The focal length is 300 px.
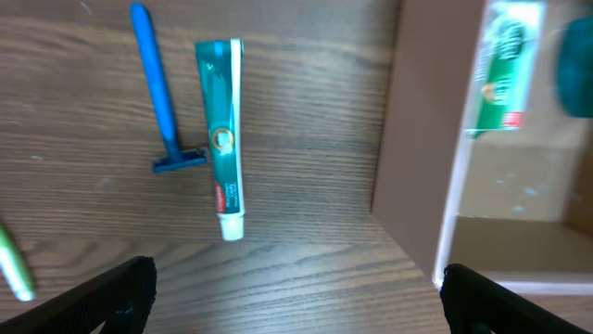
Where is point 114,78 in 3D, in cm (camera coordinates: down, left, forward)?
(-6.4, 13.1, 21.3)

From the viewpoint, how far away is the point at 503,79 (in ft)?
0.691

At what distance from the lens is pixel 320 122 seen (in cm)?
23.5

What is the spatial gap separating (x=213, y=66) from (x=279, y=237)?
14.3 centimetres

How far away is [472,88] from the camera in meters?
0.137

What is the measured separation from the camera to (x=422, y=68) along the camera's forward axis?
18.2 cm

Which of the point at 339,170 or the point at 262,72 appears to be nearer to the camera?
the point at 262,72

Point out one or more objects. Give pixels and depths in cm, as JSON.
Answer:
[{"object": "blue razor", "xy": [158, 88], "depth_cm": 20.6}, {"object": "teal toothpaste tube", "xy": [223, 134], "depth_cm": 21.2}]

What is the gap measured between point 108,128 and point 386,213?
0.214 meters

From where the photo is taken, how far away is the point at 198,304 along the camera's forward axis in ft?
0.845

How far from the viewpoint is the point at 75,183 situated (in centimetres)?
22.6

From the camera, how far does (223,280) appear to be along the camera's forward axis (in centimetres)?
25.5

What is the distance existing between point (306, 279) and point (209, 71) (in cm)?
18.7

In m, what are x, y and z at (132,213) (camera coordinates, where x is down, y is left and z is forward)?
(0.036, 0.129, 0.235)

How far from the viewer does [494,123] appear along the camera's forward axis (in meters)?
0.218

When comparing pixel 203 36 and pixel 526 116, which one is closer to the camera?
pixel 203 36

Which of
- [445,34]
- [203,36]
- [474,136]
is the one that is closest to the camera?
[445,34]

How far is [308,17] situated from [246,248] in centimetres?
18.6
